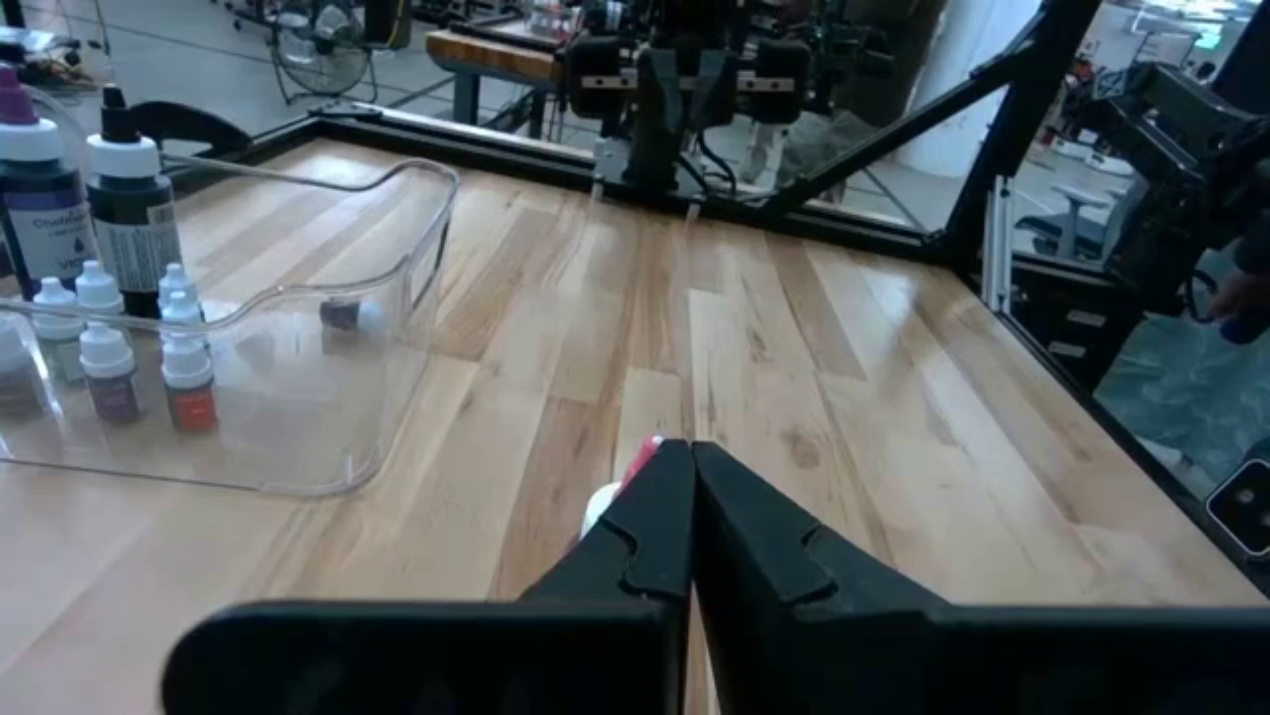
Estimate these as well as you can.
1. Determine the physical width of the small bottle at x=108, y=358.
~0.022m.
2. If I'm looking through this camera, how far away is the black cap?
~0.305m.
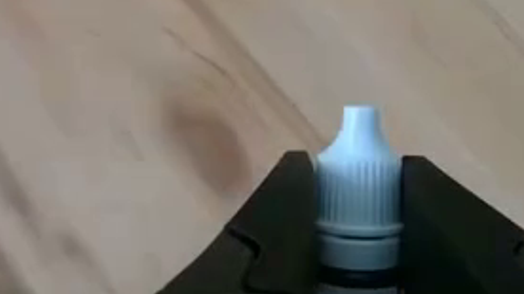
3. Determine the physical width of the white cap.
~0.014m.
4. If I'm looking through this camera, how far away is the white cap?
~0.100m.
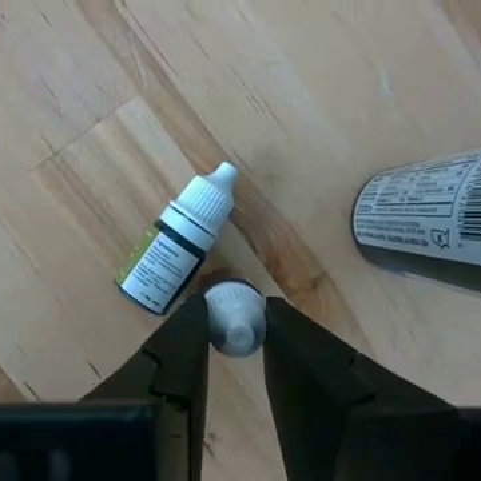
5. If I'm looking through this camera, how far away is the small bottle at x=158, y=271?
~0.125m.
